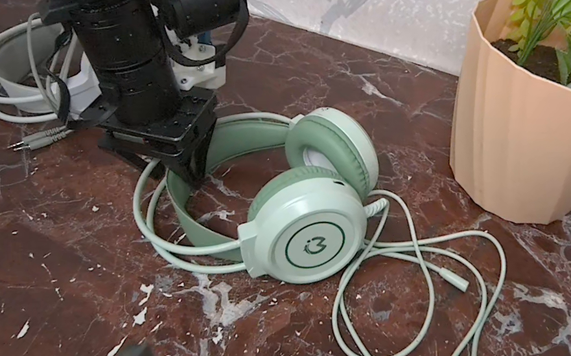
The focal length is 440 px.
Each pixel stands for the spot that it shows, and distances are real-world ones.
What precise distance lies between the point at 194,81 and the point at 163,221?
13.2 cm

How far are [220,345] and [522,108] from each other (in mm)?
315

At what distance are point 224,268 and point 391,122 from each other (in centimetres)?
29.1

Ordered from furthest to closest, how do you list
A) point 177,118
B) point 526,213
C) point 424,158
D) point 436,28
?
1. point 436,28
2. point 424,158
3. point 526,213
4. point 177,118

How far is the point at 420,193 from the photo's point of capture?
491 mm

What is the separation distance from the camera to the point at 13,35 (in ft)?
1.96

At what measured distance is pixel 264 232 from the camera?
1.206 ft

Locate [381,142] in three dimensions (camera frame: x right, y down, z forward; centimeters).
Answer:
(12.4, -4.2, 54.4)

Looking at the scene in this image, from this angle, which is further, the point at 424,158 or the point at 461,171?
the point at 424,158

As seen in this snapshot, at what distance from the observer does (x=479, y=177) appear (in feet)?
1.47

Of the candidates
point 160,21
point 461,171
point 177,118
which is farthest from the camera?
point 461,171

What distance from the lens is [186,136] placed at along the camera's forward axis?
395 millimetres

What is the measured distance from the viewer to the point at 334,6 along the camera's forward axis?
28.20 inches

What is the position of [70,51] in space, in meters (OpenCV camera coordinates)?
(-0.240, -0.141, 0.544)

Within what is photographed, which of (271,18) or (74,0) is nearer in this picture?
(74,0)

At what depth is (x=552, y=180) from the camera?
0.39 metres

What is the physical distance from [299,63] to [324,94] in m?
0.08

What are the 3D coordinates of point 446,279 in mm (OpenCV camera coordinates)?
(158, 92, 418)

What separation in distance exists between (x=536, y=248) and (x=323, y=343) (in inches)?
9.66

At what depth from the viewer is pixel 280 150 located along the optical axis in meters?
0.54

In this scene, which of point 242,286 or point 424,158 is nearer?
point 242,286

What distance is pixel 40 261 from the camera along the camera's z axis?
44.3cm
